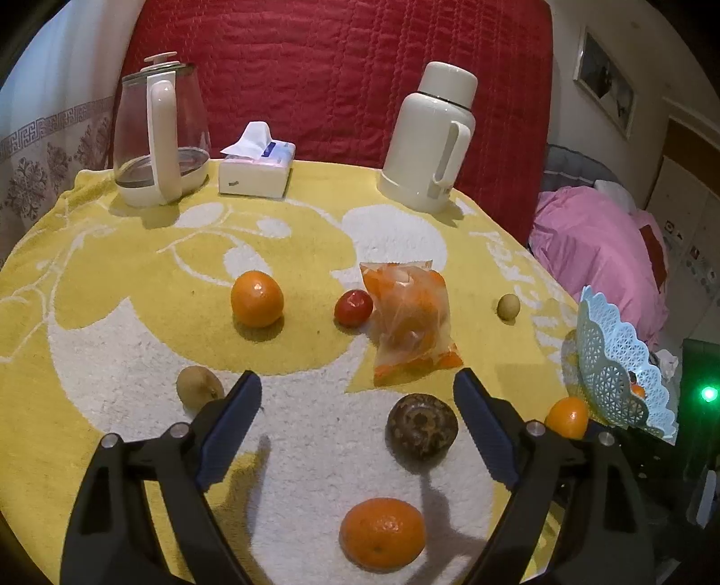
Operator: Find the distance between the tissue box at (257,169) and the spot at (451,358).
Robot: roughly 310 mm
Operator: Tell me if the white thermos at (430,140) is farther away than the brownish fruit at (199,387). Yes or no?
Robot: yes
Operator: What is the distance between the small greenish fruit at (509,306) and the white thermos at (430,140), measured point to point?
Robot: roughly 258 mm
Operator: For this image, is the camera closer to the dark brown fruit at (422,432) or not, when compared with the small greenish fruit at (509,306)? Yes or no?
Robot: yes
